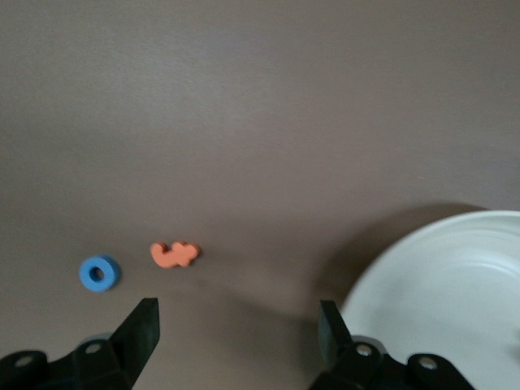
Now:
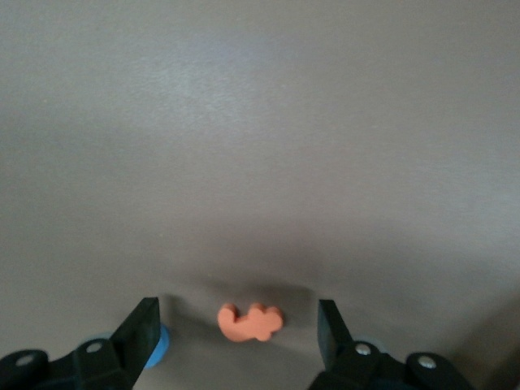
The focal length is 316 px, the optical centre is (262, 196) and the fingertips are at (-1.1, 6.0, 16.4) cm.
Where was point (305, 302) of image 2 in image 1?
[215, 239]
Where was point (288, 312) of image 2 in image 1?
[203, 247]
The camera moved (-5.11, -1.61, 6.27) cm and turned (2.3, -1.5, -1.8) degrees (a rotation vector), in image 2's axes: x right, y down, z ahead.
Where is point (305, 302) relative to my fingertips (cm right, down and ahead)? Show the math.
Match in image 1: (215, 239)
Lens distortion: small
With the camera's turn undone = (215, 239) rotated by (-2.3, 1.5, 1.8) degrees = (222, 250)
Disparity in x = 222 - 305 = -83 px
Pixels from centre = 222 - 262 = -40 px
Depth = (focal length * move right - pixels from centre * move ahead) / disparity = (316 * (-5.11) - (-40) * 6.27) / (-83) = (-1614.76 - (-250.8)) / (-83) = -1363.96 / (-83) = 16.4 cm
Right of the camera = (x - centre x) * depth / focal length = (305 - 262) * 16.4 / 316 = 2.2 cm
Down from the camera = (y - centre y) * depth / focal length = (302 - 196) * 16.4 / 316 = 5.5 cm
Offset = (right, down, depth) - fingertips = (2.2, 5.5, 16.4) - (-1.1, 6.0, 16.4) = (3.3, -0.5, 0.0) cm
Would the fingertips close on that exact spot? maybe
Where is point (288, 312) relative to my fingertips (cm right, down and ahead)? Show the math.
Match in image 1: (203, 247)
Lens distortion: small
With the camera's turn undone = (203, 247) rotated by (-2.3, 1.5, 1.8) degrees = (209, 258)
Disparity in x = 209 - 288 = -79 px
Pixels from centre = 209 - 262 = -53 px
Depth = (focal length * move right - pixels from centre * move ahead) / disparity = (316 * (-5.11) - (-53) * 6.27) / (-79) = (-1614.76 - (-332.31)) / (-79) = -1282.45 / (-79) = 16.2 cm
Right of the camera = (x - centre x) * depth / focal length = (288 - 262) * 16.2 / 316 = 1.3 cm
Down from the camera = (y - centre y) * depth / focal length = (312 - 196) * 16.2 / 316 = 5.9 cm
Offset = (right, down, depth) - fingertips = (1.3, 5.9, 16.2) - (-1.1, 6.0, 16.4) = (2.4, -0.1, -0.2) cm
Would the fingertips close on that exact spot? maybe
